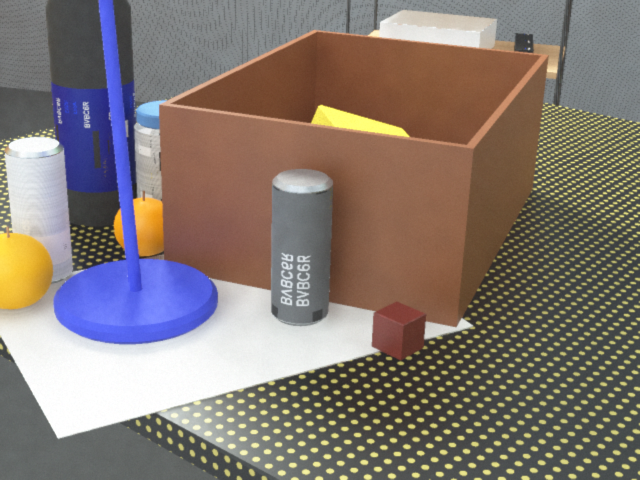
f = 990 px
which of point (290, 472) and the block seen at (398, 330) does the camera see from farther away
the block seen at (398, 330)
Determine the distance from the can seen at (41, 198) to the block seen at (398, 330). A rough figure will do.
0.35 meters
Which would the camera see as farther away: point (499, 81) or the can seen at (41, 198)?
point (499, 81)
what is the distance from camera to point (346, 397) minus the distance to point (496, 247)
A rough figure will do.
-0.26 meters
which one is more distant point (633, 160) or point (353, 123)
point (633, 160)
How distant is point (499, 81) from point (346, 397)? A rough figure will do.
0.56 meters
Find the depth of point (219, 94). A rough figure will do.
1.03 meters
